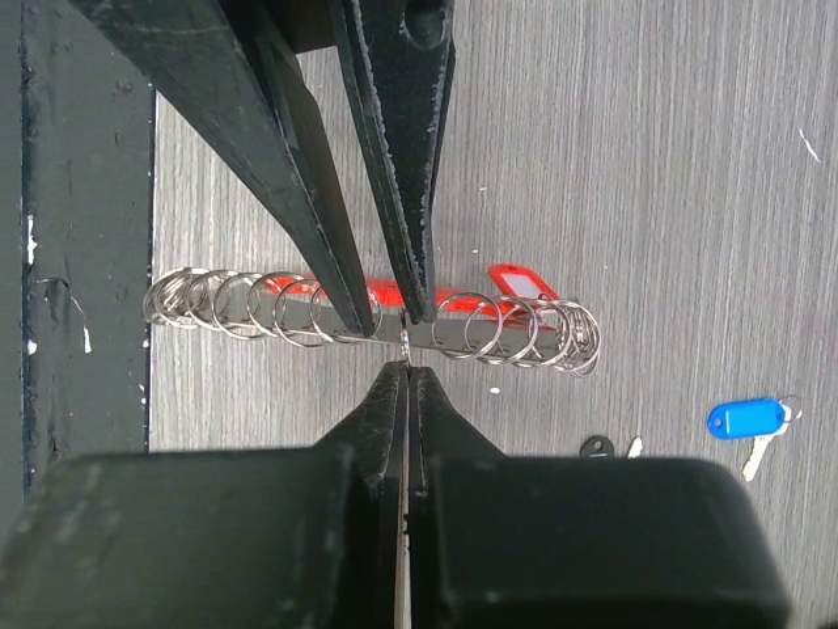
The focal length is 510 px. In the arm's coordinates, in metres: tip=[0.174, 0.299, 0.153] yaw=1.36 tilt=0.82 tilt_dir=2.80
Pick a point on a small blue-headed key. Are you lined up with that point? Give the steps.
Small blue-headed key: at (754, 418)
Spot straight below the gripper: (381, 332)
Offset right in the picture ≈ 0.229 m
Offset up in the picture ≈ -0.054 m
Picture right, in the arm's axes = (cos(yaw), sin(yaw)) = (cos(1.36), sin(1.36)) = (0.209, 0.978)
Picture up, in the arm's axes = (-sin(yaw), cos(yaw)) = (-0.978, 0.209)
Move = offset right × picture right + offset up × picture up = 0.229 × (0.209, 0.978) + (-0.054) × (-0.978, 0.209) = (0.101, 0.213) m
Goal = tip + move = (0.174, 0.299) + (0.101, 0.213) = (0.275, 0.512) m
Distance to move = √(0.101² + 0.213²) = 0.236 m
Lined up (within 0.02 m)? 0.236 ≥ 0.02, so no
